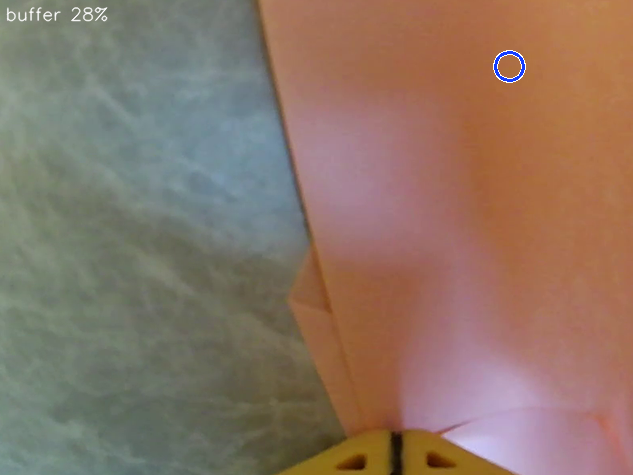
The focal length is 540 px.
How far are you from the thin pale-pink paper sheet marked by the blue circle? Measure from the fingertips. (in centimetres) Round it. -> 7 centimeters
